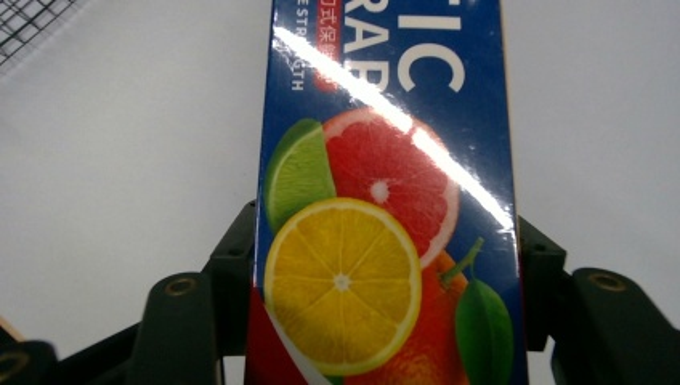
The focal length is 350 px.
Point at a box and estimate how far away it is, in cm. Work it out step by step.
Position in the image: (385, 305)
Opposite edges: (259, 192), (512, 192)
Span in the image = 512 - 259 = 253 px
Actual span ~ 5.4 cm
Depth = focal length * actual span / span in the image = 350 * 5.4 / 253 = 7.5 cm
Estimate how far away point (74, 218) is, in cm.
21.1
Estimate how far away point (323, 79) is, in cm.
8.0
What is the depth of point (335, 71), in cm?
8.0
